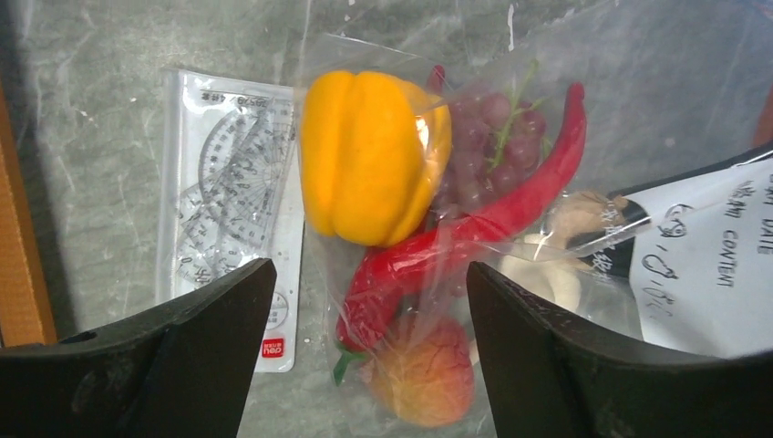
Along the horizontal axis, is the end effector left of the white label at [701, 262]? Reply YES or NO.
YES

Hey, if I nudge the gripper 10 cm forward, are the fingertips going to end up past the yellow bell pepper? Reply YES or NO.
YES

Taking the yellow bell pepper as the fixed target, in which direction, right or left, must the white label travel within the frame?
left

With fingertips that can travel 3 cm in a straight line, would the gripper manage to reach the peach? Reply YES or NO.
NO

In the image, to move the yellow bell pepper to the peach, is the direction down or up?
down

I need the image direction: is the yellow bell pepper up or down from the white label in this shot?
up

